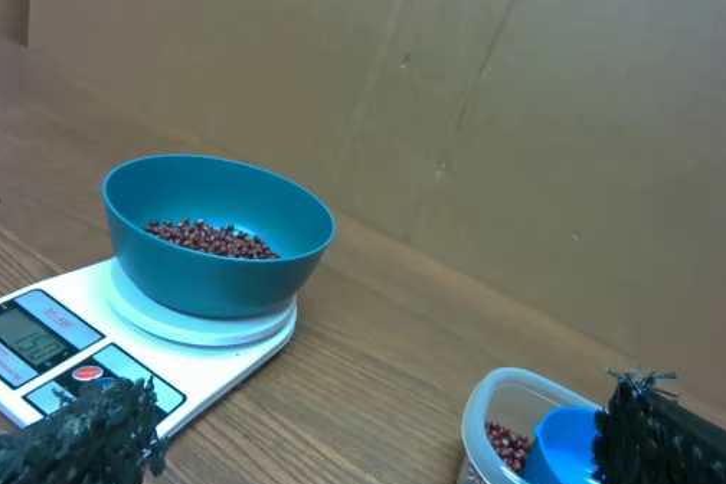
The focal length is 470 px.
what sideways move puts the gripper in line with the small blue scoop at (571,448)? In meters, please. 0.124 m right
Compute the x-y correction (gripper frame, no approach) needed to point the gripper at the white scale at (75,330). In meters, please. 0.201 m left, 0.112 m down
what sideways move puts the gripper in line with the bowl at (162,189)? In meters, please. 0.188 m left
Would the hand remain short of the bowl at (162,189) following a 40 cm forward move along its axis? no
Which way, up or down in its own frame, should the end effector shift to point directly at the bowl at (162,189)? down
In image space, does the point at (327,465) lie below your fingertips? yes
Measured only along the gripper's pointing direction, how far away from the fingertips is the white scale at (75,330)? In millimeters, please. 174 mm
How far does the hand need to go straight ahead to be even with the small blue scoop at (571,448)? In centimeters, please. 15.1 cm
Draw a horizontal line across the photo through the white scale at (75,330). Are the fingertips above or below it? below
